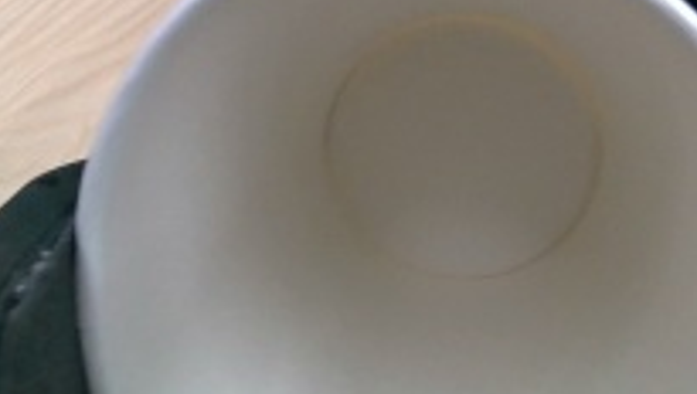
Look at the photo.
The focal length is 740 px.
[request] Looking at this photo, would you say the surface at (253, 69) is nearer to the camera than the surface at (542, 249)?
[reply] yes
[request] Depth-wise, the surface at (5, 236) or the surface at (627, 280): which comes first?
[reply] surface at (5, 236)
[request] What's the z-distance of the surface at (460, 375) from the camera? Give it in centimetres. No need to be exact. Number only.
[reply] 11
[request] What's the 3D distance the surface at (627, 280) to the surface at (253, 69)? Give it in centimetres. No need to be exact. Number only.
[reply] 5
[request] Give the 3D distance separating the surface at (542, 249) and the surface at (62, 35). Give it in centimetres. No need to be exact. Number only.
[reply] 31
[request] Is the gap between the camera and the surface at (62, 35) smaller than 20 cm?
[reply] no
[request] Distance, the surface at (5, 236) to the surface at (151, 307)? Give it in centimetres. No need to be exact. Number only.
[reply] 2
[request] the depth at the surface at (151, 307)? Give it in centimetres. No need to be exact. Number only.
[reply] 9
